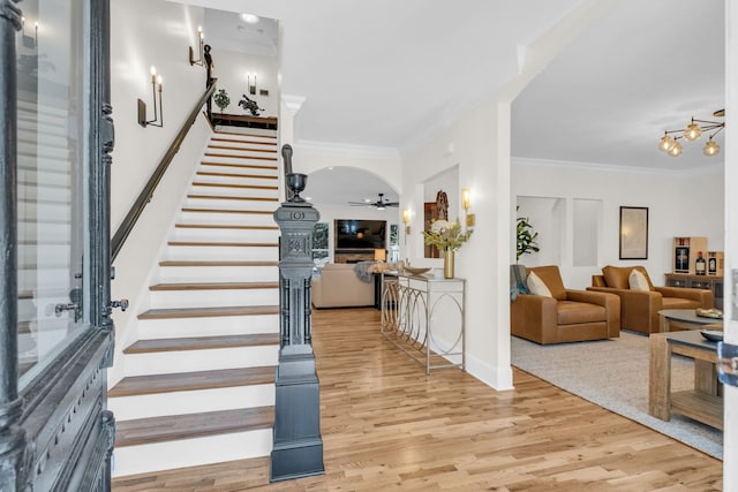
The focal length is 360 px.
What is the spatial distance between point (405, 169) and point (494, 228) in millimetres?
2378

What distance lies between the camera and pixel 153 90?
290 centimetres

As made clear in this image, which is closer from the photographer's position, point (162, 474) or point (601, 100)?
point (162, 474)

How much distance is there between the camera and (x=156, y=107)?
3025 millimetres

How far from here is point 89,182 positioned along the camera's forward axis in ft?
2.86

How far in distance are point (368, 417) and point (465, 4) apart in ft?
9.06

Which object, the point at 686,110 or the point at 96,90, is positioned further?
the point at 686,110

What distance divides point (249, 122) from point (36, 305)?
685 cm

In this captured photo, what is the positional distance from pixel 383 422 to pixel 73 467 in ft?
6.99

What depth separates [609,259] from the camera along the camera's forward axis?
616 cm

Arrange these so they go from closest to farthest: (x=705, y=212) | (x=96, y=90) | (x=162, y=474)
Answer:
(x=96, y=90), (x=162, y=474), (x=705, y=212)

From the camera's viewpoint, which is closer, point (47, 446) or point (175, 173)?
point (47, 446)

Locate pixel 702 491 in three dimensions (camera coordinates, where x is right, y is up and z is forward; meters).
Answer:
(1.67, -1.23, 1.79)

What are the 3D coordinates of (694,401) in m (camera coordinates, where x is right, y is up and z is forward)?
(2.25, -1.07, 2.47)

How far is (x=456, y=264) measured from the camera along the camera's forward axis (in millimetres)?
3875

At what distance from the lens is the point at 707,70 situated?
114 inches

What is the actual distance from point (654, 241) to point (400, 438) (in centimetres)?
654

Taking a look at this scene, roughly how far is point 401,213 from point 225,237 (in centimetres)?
255

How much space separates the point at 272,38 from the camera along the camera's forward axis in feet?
24.7

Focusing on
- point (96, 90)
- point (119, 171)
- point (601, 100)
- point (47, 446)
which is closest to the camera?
point (47, 446)

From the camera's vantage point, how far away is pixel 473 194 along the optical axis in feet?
11.5

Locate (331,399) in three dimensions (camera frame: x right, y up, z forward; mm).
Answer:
(-302, -1234, 2879)

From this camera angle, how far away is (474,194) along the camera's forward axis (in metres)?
3.49
